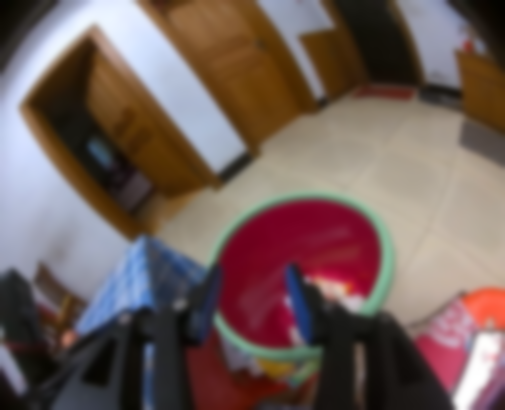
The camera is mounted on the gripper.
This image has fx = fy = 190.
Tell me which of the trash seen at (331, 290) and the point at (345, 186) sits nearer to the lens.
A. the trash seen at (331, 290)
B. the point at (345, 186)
A.
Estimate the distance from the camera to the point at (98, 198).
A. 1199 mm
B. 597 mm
A.
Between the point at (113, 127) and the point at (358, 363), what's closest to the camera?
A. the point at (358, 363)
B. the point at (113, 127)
A.
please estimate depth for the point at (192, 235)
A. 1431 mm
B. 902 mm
A.
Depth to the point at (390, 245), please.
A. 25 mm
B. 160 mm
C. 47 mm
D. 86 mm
B.
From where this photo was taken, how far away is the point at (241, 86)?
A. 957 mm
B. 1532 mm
B.
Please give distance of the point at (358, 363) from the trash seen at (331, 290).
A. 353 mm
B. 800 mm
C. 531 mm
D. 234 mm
A.
